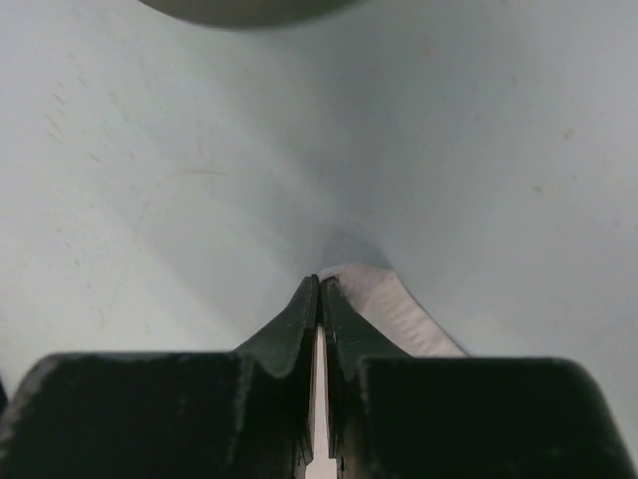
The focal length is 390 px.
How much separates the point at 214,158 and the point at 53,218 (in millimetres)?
127

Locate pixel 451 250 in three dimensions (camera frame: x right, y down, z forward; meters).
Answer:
(0.045, 0.003, 0.137)

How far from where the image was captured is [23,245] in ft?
0.803

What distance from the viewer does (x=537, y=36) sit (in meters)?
0.107

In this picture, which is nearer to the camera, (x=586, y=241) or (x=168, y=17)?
(x=586, y=241)

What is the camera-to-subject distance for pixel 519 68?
0.365 feet

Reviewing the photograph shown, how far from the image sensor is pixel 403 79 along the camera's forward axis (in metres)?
0.124

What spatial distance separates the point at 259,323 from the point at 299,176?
76mm

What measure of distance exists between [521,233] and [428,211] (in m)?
0.031

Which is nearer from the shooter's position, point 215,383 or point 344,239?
point 215,383

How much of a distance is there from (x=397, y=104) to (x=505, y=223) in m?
0.053

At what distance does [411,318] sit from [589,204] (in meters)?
0.071

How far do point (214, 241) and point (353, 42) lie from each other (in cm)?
10.3

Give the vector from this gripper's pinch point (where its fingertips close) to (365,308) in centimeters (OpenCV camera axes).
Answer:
(1.8, 1.0, 0.6)

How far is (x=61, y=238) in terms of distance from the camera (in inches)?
8.87

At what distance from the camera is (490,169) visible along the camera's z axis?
0.123 metres

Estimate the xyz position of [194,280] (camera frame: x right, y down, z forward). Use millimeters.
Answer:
(-64, 19, 193)

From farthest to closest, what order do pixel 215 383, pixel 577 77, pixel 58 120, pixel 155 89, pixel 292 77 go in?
pixel 58 120 > pixel 155 89 > pixel 292 77 > pixel 577 77 > pixel 215 383

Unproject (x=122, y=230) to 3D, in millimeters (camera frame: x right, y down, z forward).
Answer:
(-105, -6, 202)

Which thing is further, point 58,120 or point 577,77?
point 58,120

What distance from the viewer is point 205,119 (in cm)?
15.9

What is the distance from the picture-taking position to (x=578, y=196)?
116mm

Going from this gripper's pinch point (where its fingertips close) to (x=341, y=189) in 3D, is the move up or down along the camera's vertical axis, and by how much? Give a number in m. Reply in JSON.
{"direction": "up", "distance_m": 0.037}

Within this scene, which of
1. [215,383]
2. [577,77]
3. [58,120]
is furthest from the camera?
[58,120]

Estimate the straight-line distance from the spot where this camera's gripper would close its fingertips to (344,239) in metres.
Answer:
0.020

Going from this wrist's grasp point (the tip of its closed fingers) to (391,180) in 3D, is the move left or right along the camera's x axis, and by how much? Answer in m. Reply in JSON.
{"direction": "right", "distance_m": 0.025}

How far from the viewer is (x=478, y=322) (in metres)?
0.142
